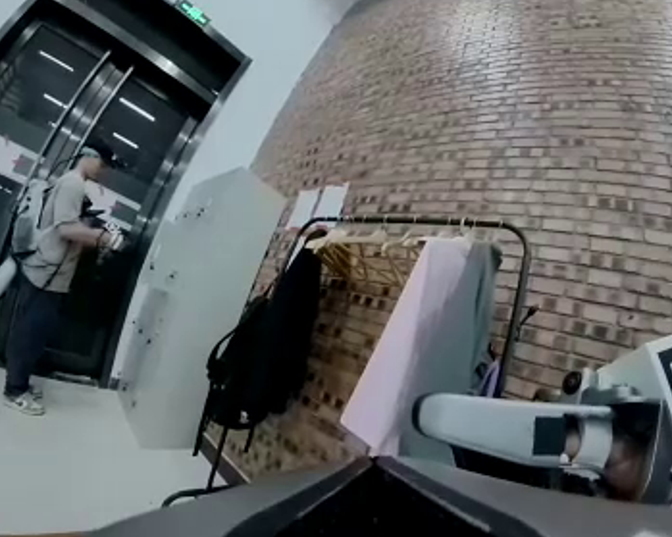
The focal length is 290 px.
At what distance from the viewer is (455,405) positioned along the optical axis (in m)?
0.14

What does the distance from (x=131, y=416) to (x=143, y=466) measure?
510mm

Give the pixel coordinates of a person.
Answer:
(54,268)

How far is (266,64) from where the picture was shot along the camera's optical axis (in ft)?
9.58

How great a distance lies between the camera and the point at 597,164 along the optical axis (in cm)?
89.1

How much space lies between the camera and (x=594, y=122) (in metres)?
0.96

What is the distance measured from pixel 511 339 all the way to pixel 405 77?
1.97 m

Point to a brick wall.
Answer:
(617,143)

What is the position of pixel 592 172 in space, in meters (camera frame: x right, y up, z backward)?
(0.980, 0.425, -0.898)

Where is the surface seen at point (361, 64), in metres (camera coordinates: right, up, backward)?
(0.186, 1.843, -2.424)

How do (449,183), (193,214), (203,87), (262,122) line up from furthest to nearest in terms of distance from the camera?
(262,122), (203,87), (193,214), (449,183)

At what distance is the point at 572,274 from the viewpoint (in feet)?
2.69

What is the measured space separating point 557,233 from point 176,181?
2.78m

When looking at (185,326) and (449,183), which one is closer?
(449,183)

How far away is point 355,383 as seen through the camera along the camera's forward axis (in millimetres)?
1186

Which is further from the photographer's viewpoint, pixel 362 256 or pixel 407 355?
pixel 362 256

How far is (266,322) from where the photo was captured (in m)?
1.05

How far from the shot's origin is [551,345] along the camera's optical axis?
0.78 metres

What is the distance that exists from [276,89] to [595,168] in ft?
10.27
